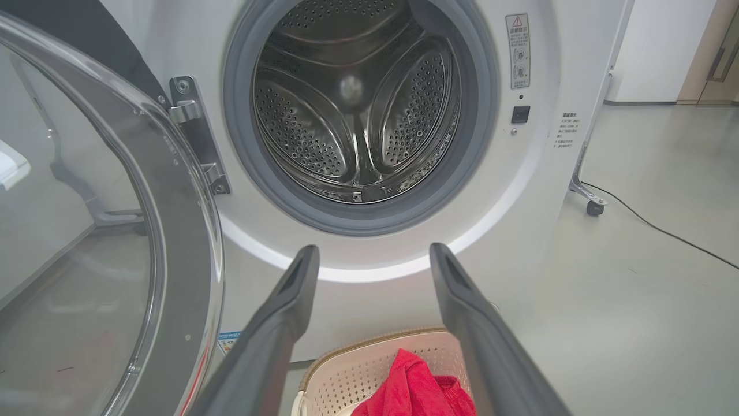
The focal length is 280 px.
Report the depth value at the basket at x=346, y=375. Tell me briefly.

I'd estimate 0.430 metres.

